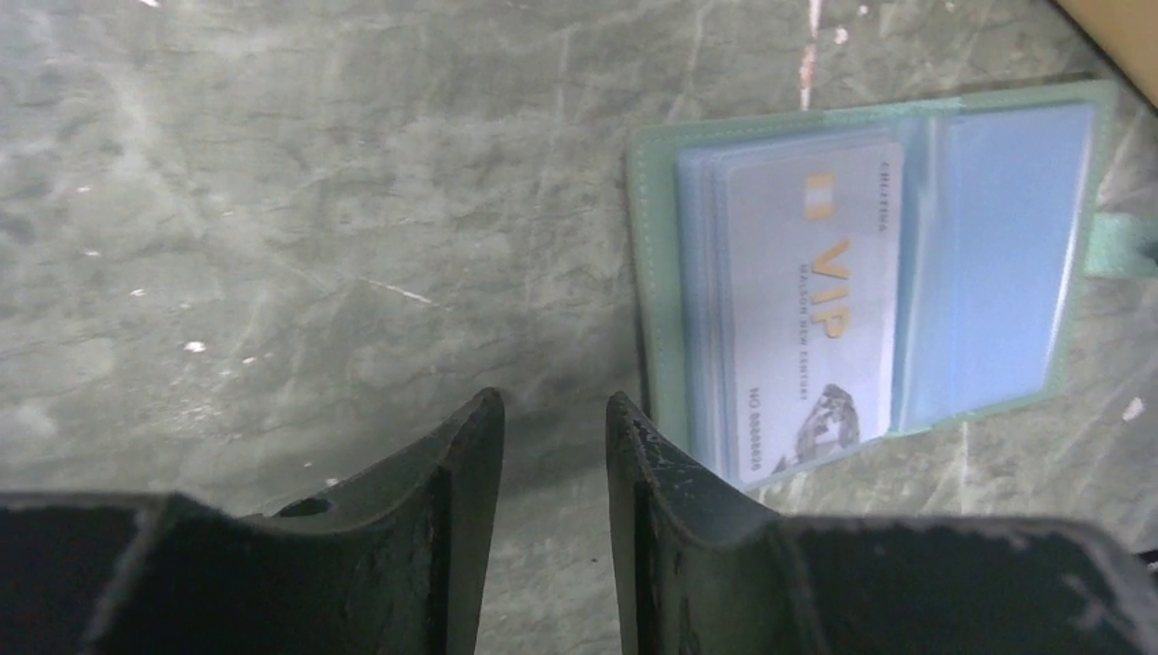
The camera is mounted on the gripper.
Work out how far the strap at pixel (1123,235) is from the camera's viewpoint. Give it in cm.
Roughly 20.5 cm.
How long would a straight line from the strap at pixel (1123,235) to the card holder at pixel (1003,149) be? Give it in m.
Roughly 0.081 m.
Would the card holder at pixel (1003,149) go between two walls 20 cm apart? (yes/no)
Yes.
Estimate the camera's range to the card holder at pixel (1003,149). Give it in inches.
Roughly 6.6 in.
